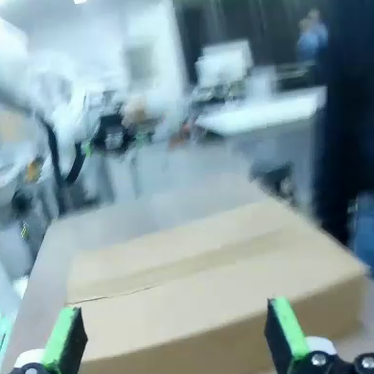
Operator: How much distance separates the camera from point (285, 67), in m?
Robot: 5.315 meters.
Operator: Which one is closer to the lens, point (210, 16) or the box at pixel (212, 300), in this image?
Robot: The box at pixel (212, 300).
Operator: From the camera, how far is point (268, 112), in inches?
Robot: 79.8 inches.
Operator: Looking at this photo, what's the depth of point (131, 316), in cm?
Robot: 35.7 centimeters.
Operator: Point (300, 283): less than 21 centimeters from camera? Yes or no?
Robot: No.
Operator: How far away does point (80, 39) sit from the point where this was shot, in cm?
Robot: 449.9 centimeters.
